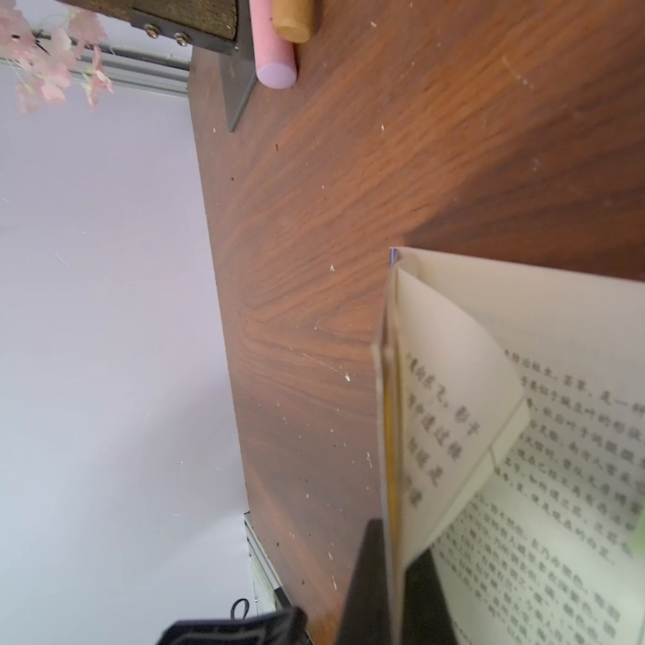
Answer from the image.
**What movement along the gripper's own three axes takes its tips to the printed pages at (547,457)?**
The hand-frame displacement from the fingertips to the printed pages at (547,457) is 53 mm right, 3 mm up and 22 mm forward.

